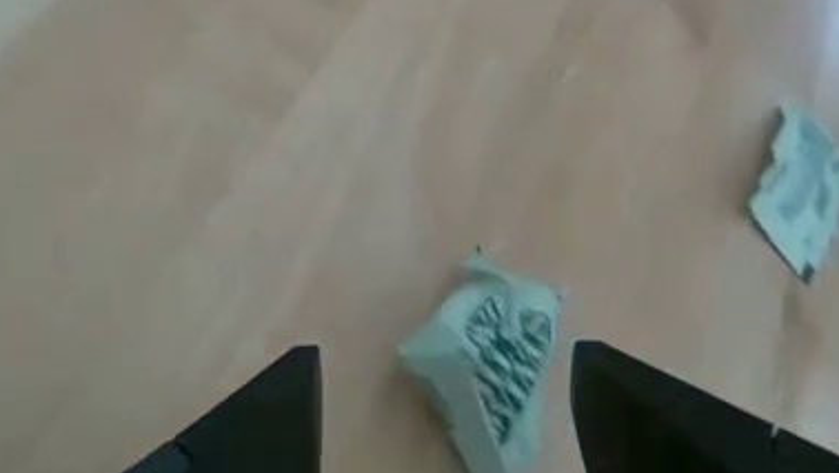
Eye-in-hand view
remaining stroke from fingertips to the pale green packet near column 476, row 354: 0.018 m
